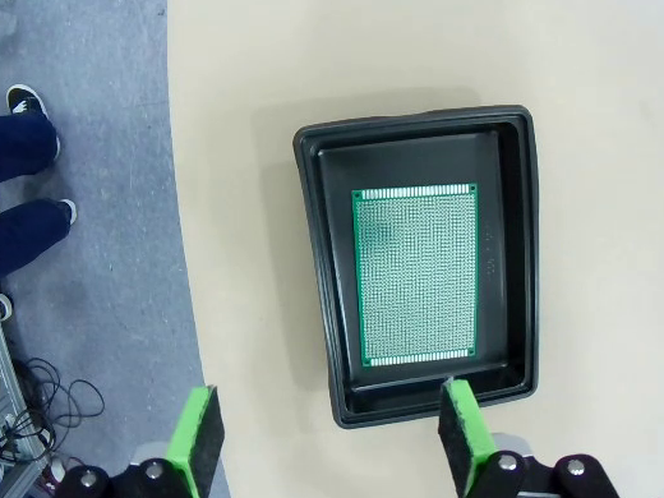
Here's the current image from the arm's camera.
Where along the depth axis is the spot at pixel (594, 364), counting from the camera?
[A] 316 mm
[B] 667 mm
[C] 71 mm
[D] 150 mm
[A] 316 mm

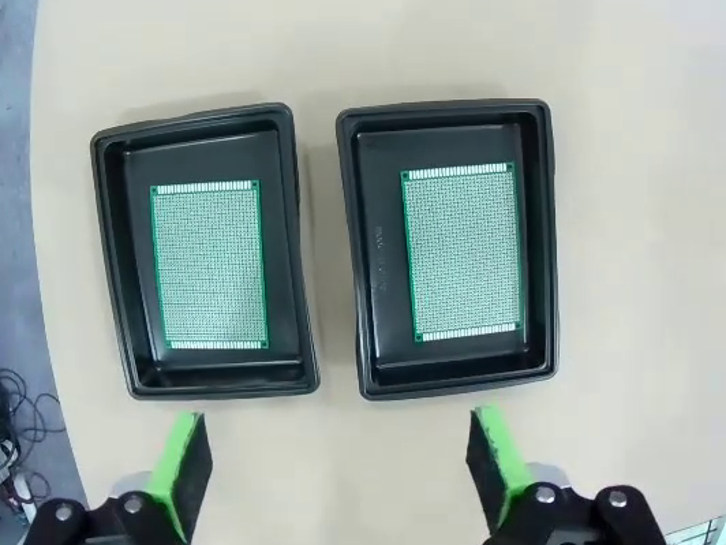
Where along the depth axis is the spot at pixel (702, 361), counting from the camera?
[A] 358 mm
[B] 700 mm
[A] 358 mm

